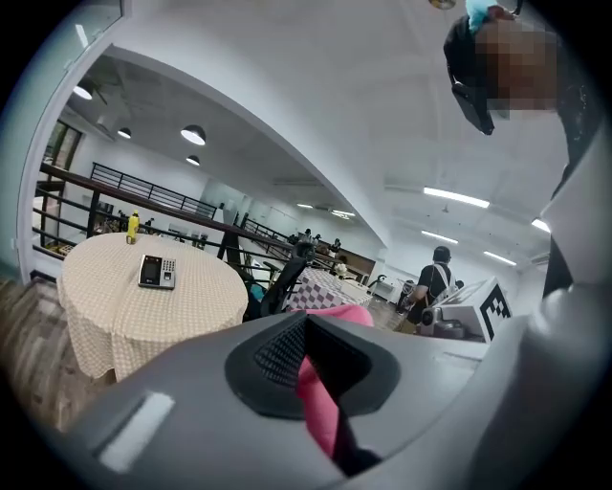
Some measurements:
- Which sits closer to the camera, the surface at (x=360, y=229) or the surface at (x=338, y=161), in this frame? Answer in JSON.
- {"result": "surface at (x=338, y=161)"}
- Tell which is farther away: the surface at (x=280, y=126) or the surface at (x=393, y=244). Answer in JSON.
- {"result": "surface at (x=393, y=244)"}
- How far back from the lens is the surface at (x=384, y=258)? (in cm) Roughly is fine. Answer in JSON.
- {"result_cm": 647}
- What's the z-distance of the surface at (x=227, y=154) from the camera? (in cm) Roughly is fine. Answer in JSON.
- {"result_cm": 582}
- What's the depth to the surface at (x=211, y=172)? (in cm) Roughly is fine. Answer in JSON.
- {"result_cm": 584}
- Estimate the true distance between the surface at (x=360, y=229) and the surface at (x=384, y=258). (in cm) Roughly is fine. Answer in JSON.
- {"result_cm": 200}
